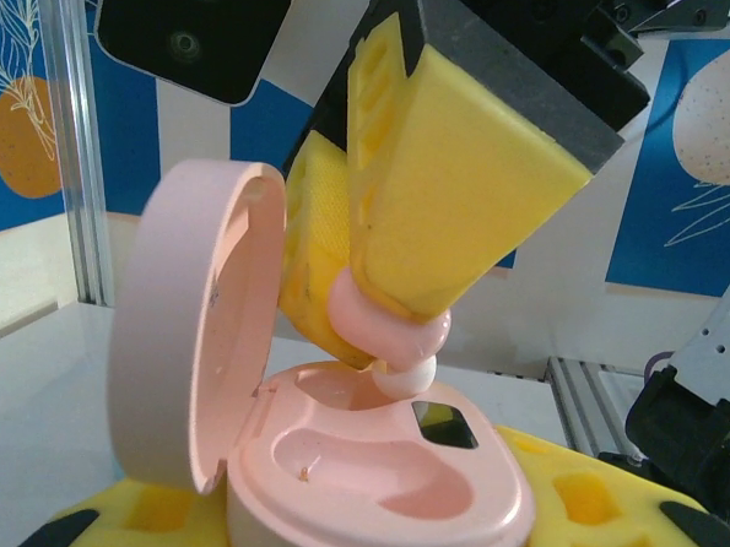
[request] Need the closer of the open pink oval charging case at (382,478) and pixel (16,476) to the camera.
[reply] open pink oval charging case at (382,478)
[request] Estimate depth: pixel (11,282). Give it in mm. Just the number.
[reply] 654
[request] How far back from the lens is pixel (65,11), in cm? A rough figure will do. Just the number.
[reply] 65
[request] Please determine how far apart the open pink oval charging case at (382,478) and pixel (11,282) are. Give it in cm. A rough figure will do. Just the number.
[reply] 76
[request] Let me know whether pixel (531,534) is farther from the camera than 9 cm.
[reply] no
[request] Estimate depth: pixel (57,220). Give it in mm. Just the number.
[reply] 718
